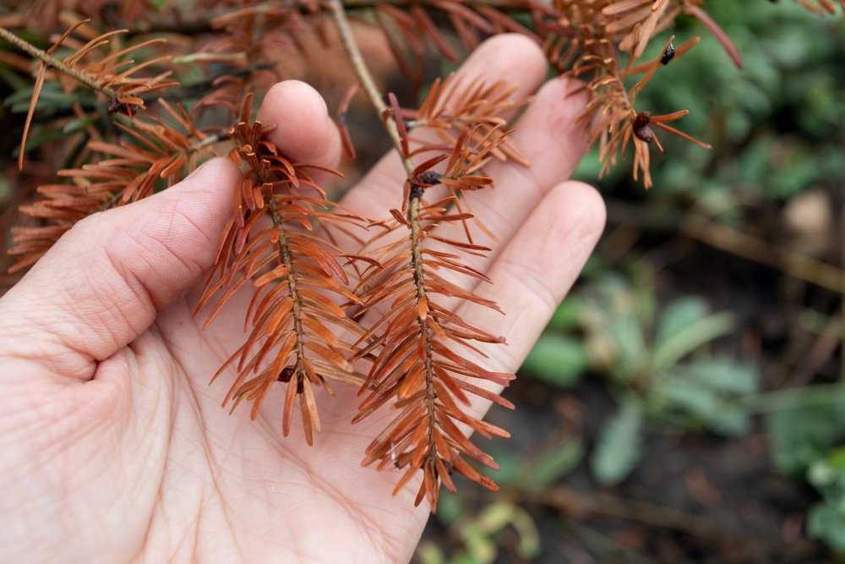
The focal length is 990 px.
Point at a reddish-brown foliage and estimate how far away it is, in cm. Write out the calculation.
Position in the image: (283, 279)
Edges: (250, 96), (308, 441)
Size in pixels = sqrt((308 - 250)^2 + (441 - 96)^2) = 350 px
Real size: about 7.9 cm
Distance = focal length * real size / size in pixels = 990 * 7.9 / 350 = 22.3 cm
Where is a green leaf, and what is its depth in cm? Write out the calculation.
Position in the image: (701, 406)
Edges: (656, 388), (749, 426)
Size in pixels = sqrt((749 - 656)^2 + (426 - 388)^2) = 100 px
Real size: about 4.5 cm
Distance = focal length * real size / size in pixels = 990 * 4.5 / 100 = 44.5 cm
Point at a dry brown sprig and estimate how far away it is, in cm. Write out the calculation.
Position in the image: (427, 330)
Edges: (417, 502), (434, 157)
Size in pixels = sqrt((434 - 417)^2 + (502 - 157)^2) = 345 px
Real size: about 7.6 cm
Distance = focal length * real size / size in pixels = 990 * 7.6 / 345 = 21.8 cm
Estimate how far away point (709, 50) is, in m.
0.41
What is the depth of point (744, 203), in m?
0.47
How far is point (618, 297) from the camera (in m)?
0.47
